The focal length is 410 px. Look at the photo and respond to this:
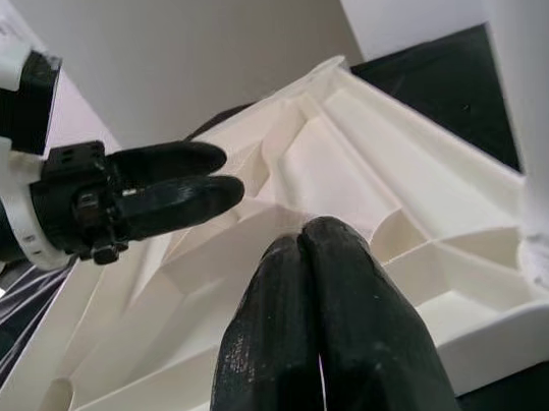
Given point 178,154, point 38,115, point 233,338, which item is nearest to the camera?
point 233,338

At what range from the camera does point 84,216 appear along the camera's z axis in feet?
0.65

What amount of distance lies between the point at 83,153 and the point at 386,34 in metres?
0.43

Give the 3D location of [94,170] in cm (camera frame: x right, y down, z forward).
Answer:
(-9.2, -1.8, 21.0)

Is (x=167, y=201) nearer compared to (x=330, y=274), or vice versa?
(x=330, y=274)

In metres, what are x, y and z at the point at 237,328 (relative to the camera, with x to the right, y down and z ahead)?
(-0.006, 0.020, 0.066)

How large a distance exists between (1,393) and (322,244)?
0.719 feet

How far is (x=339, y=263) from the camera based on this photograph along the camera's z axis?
0.07 m

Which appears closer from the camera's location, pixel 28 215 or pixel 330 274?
pixel 330 274

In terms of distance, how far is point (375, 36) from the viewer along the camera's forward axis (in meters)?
0.53

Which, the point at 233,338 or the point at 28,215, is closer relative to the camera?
the point at 233,338

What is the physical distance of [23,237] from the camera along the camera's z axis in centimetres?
19.6

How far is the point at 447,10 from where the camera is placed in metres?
0.46

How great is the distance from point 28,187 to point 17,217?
0.01 metres

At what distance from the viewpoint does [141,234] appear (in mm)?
208

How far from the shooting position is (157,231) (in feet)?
0.68

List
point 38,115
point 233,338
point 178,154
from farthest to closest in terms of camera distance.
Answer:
point 178,154
point 38,115
point 233,338

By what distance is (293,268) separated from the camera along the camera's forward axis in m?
0.07

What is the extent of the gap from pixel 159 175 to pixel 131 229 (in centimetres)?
6.5

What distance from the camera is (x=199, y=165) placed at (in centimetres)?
26.6

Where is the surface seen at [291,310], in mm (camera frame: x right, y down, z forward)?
(3, 17, 65)

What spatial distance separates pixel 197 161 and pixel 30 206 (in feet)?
0.33
